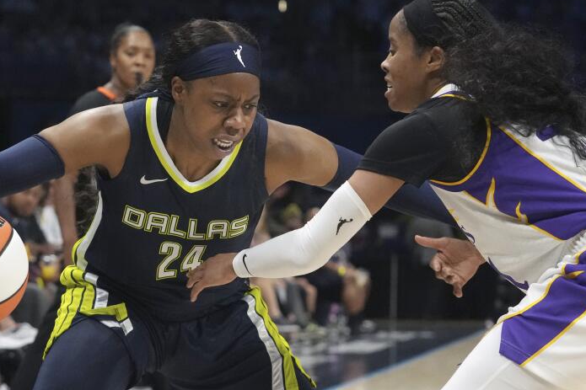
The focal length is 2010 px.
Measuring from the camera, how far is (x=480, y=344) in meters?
5.11

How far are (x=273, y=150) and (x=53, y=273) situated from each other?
26.2 ft

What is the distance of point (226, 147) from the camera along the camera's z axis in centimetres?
629

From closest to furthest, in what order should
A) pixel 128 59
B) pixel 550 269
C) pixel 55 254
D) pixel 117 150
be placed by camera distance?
pixel 550 269 < pixel 117 150 < pixel 128 59 < pixel 55 254

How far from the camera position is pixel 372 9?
32673 mm

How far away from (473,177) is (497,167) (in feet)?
0.28

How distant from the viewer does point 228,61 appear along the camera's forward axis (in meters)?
6.20

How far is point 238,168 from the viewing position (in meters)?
6.52

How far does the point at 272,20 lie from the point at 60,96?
4.66 meters

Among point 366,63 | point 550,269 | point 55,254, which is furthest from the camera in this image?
point 366,63

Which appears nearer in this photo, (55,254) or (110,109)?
(110,109)

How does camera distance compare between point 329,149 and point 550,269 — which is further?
point 329,149

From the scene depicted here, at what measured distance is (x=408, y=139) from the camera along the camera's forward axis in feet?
17.0

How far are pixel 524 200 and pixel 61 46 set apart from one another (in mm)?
24052

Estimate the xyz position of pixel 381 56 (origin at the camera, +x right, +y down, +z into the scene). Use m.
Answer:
(1.29, -2.03, 29.30)

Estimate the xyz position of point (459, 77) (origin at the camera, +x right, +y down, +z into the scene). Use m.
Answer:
(0.44, -0.31, 5.30)

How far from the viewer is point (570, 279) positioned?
5.00m

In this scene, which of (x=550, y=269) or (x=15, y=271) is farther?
(x=15, y=271)

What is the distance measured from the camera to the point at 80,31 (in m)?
29.8

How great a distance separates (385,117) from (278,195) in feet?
10.4

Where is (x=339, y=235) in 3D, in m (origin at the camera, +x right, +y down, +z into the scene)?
(0.13, 0.11, 5.44)

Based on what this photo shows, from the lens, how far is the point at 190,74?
6278 millimetres

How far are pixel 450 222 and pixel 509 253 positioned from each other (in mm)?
1509
